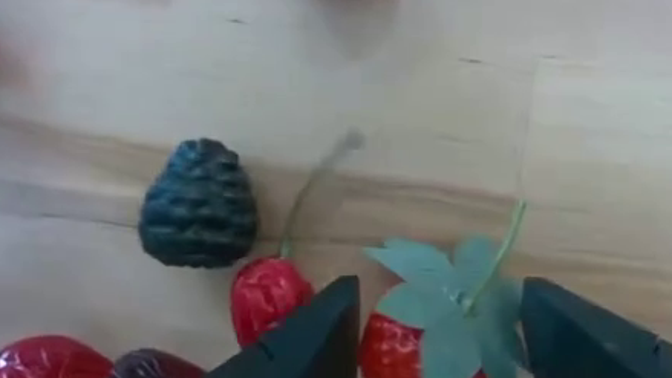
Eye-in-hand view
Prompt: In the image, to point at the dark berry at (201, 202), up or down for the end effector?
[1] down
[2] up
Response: [2]

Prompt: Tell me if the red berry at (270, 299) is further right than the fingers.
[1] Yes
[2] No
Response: [2]

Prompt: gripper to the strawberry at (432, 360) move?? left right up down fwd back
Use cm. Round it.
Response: left by 1 cm; down by 1 cm; back by 1 cm

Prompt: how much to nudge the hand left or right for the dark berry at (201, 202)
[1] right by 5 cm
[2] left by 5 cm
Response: [2]

